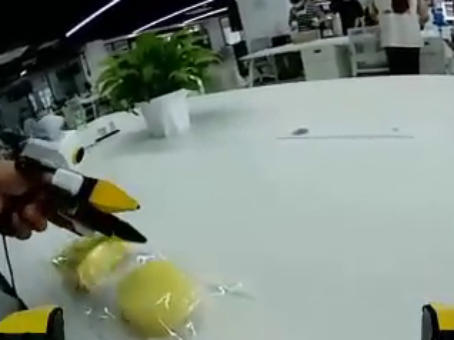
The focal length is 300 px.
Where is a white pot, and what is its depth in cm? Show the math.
Location: (166, 113)
Opposite edges: (144, 120), (188, 112)
Apparent size = √((188 − 144)² + (120 − 112)²) = 45 px
Actual size ≈ 13.9 cm
Depth = focal length × actual size ÷ apparent size = 300 × 13.9 ÷ 45 = 92.7 cm
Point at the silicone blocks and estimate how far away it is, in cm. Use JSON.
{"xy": [142, 290], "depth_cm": 27.1}
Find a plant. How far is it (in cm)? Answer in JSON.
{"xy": [153, 62], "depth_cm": 78.9}
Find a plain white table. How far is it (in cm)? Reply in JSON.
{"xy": [426, 213], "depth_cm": 31.9}
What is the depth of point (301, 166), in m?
0.513
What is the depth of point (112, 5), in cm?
463.7
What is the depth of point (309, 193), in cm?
43.0
